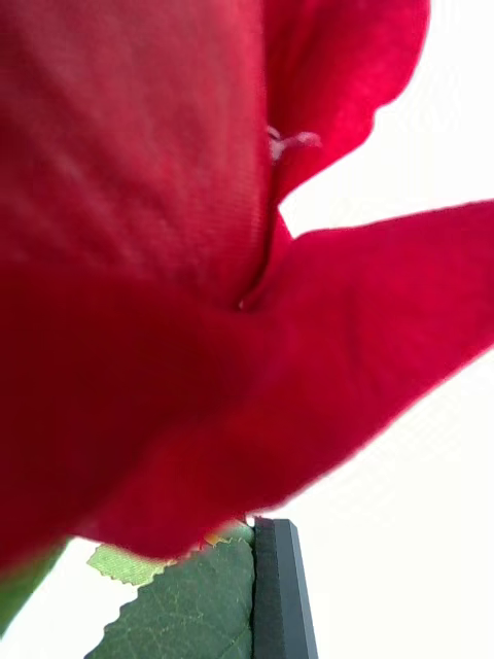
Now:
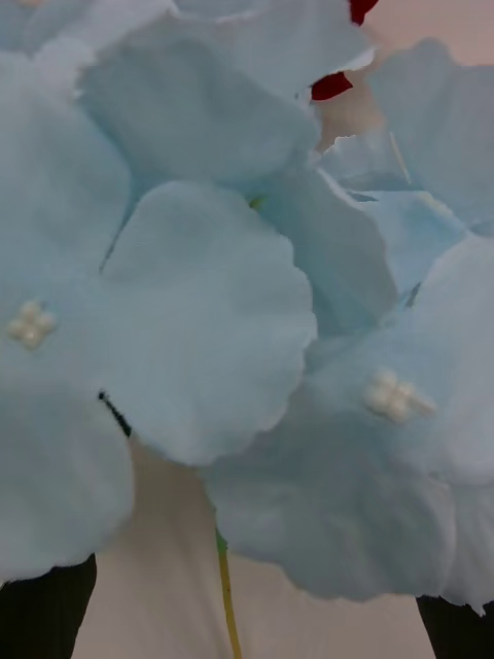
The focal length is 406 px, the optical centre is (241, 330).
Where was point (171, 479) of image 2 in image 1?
out of view
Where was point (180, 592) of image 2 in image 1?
out of view
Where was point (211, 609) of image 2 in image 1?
out of view
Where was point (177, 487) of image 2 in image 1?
out of view
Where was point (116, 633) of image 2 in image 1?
out of view
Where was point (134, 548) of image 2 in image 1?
out of view
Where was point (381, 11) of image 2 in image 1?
out of view
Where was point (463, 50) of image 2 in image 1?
out of view
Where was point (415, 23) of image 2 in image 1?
out of view
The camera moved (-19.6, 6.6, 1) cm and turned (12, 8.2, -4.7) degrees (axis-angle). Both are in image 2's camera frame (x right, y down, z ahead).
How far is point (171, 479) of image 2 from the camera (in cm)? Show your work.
In image 1: out of view, so can't triangulate
Depth by eye ≈ 15.1 cm
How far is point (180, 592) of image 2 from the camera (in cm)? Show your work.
In image 1: out of view, so can't triangulate
Depth by eye ≈ 15.3 cm
